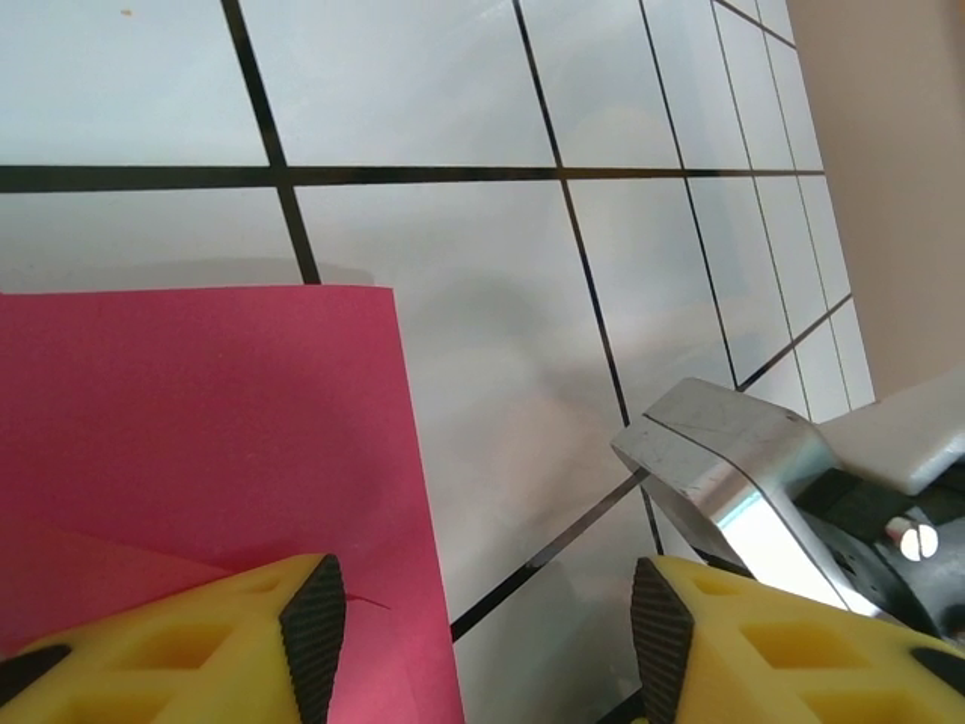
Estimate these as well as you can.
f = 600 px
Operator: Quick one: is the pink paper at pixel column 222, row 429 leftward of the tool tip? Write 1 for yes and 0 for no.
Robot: 1
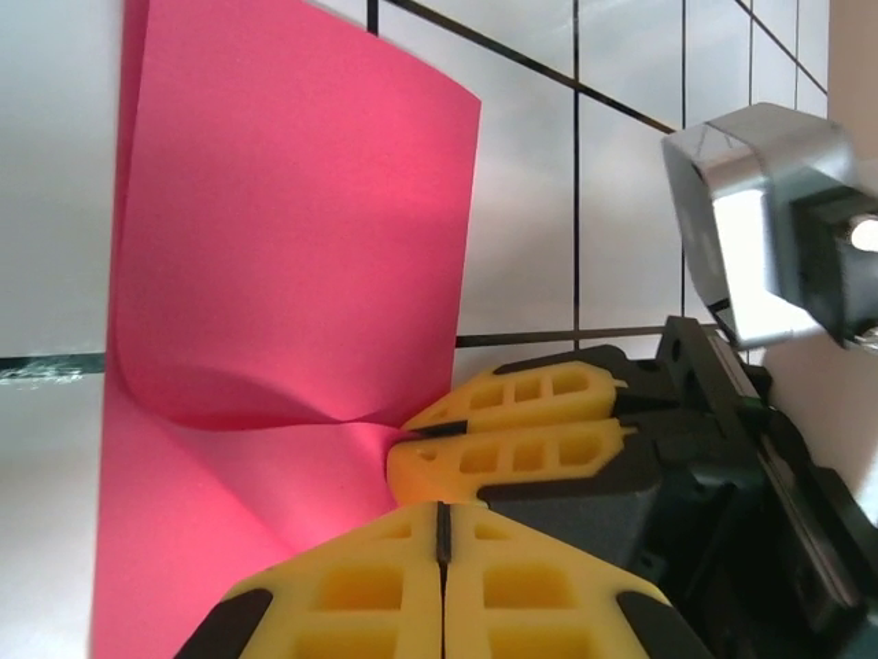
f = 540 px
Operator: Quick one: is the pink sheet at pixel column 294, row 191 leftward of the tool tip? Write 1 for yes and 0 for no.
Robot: 1
